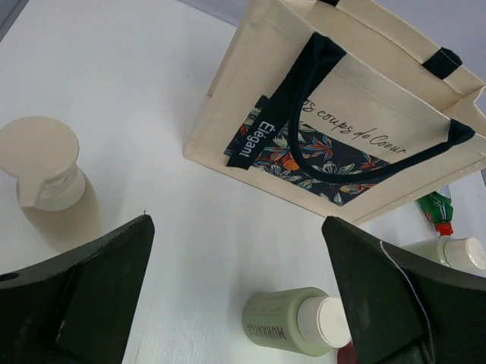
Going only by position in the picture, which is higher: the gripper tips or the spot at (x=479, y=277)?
the gripper tips
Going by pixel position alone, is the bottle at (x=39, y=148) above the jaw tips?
yes
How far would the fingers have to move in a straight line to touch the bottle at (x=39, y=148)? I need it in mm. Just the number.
149
